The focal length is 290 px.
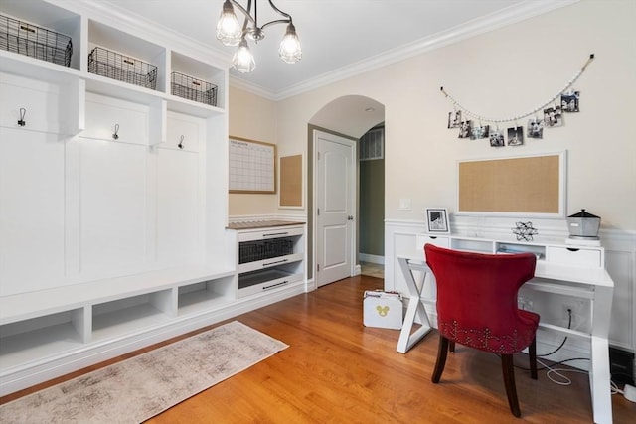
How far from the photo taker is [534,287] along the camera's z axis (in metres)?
1.82

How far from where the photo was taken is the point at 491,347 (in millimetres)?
1659

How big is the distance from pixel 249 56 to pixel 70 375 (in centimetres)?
239

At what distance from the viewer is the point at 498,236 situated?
7.92ft

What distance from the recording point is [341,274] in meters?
4.41

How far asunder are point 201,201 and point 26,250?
147cm

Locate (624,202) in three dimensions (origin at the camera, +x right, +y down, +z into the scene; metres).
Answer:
(2.03, -0.07, 1.96)

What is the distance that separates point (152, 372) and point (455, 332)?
1998 millimetres

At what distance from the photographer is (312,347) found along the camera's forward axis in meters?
2.38

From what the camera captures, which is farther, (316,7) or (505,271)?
(316,7)

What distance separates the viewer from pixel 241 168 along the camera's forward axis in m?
3.71

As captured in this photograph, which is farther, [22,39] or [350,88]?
[350,88]

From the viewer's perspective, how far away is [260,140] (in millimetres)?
3986

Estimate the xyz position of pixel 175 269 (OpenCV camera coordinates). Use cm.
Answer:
(-145, 59, 299)

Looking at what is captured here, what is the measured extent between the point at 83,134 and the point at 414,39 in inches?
121

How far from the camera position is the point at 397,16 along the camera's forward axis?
2.46 meters

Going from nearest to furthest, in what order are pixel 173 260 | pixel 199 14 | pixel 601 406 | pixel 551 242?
pixel 601 406
pixel 551 242
pixel 199 14
pixel 173 260

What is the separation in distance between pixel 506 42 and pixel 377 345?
8.84 ft

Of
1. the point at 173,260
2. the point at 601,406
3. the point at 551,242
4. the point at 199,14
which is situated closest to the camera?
the point at 601,406

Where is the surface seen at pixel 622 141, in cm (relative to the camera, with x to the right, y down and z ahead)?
(203, -47, 196)

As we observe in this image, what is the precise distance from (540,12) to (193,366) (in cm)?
367

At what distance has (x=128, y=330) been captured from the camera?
2.33m

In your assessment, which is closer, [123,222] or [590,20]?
[590,20]
